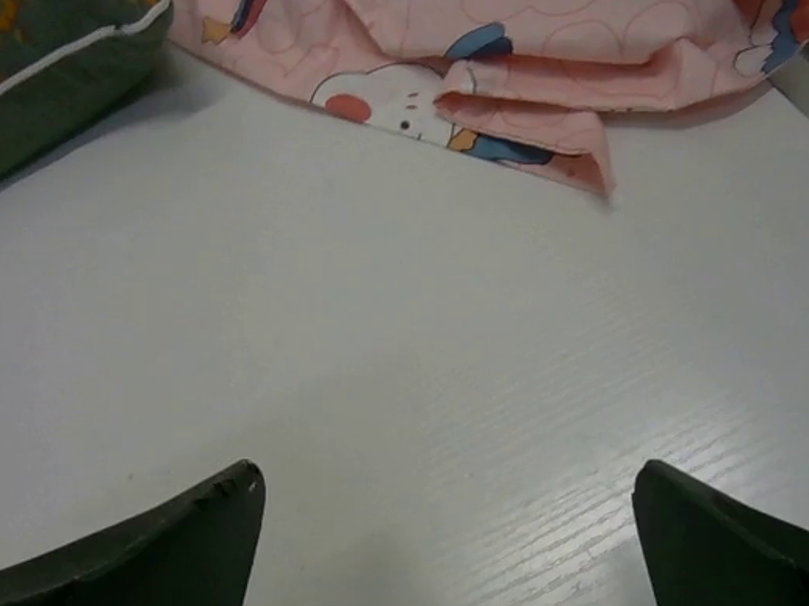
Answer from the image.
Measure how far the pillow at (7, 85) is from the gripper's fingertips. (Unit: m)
roughly 0.301m
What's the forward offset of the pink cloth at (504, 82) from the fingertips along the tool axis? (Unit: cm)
roughly 20.7cm
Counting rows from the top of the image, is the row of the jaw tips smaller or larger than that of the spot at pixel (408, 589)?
smaller
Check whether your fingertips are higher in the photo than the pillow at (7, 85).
nope
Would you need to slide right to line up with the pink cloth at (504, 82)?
yep
